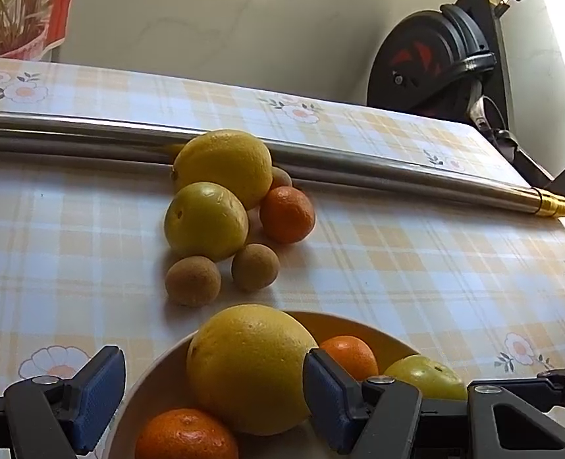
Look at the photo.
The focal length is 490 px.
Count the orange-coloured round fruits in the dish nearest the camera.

Two orange fruits

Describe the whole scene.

Yellow, green, orange and brown round fruits or similar items are on a table with a checked, floral covering, and some more fruits sit in a dish near the gripper. A metal rod runs across the table behind the loose items. A black machine with a round housing stands in the background on the right.

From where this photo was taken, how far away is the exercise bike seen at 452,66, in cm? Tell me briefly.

About 115.4 cm.

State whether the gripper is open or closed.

The gripper is open.

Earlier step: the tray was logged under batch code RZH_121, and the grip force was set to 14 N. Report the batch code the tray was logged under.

The tray was logged under batch code RZH_121.

